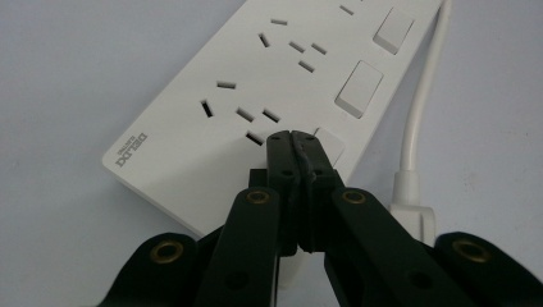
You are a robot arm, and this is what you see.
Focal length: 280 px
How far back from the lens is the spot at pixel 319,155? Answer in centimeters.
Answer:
About 8.7 centimeters from the camera.
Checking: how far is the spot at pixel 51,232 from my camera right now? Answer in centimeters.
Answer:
It's 11.4 centimeters away.
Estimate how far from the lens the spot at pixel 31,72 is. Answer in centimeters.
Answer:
About 13.2 centimeters.
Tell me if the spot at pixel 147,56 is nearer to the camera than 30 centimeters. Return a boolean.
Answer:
true
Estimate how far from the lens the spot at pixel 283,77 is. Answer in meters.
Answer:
It's about 0.126 meters away.
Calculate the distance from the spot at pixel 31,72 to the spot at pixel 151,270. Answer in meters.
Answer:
Roughly 0.135 meters.
